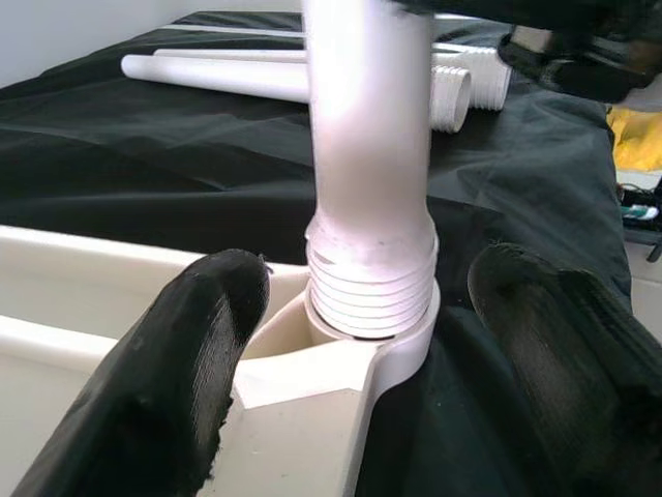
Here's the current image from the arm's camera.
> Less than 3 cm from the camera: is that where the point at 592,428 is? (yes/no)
No.
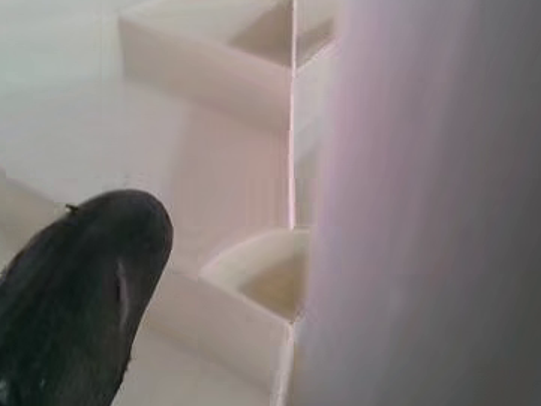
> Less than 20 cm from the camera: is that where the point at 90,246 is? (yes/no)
Yes.
